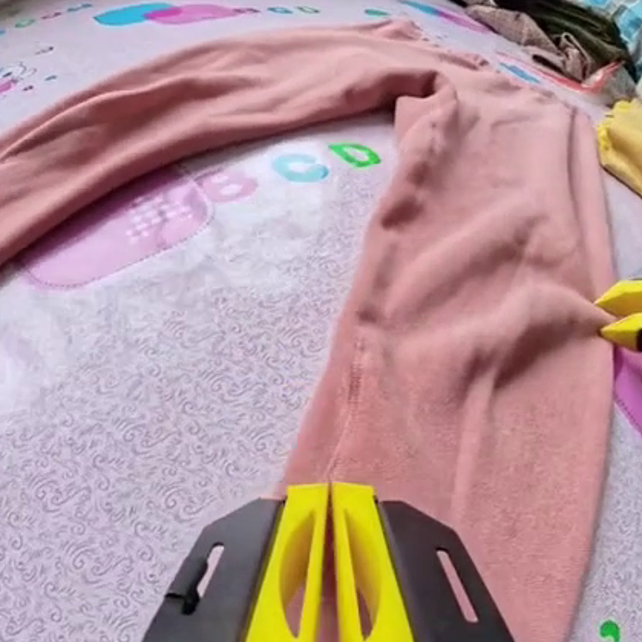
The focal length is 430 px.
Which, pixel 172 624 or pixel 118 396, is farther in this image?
pixel 118 396

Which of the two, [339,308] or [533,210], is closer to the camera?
[339,308]

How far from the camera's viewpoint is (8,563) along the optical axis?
0.146 metres

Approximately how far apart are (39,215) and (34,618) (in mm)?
255

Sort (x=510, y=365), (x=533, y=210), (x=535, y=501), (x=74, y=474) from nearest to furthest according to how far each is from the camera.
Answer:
(x=74, y=474) < (x=535, y=501) < (x=510, y=365) < (x=533, y=210)

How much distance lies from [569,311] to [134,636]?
14.38 inches

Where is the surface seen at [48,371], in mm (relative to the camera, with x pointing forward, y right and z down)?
(212, -150, 17)

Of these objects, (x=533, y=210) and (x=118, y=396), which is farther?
(x=533, y=210)

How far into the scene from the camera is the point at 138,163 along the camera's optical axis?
317 mm

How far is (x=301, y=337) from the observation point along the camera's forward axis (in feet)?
0.830

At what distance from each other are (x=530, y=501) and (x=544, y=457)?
0.109ft

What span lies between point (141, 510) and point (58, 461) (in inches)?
2.04

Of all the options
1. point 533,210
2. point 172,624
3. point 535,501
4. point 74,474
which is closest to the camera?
point 172,624

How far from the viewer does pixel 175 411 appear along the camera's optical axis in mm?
210

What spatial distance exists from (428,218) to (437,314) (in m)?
0.101

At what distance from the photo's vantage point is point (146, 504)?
0.581 ft

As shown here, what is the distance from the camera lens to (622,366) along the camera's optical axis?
313mm

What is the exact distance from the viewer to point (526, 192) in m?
0.423

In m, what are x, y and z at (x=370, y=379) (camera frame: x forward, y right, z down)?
(0.236, 0.027, 0.031)

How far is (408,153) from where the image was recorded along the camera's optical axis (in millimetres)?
391

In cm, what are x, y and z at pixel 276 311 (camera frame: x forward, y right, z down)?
(26.2, -2.6, -0.6)

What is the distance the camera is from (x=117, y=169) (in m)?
0.307

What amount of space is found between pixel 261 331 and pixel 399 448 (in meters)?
0.102
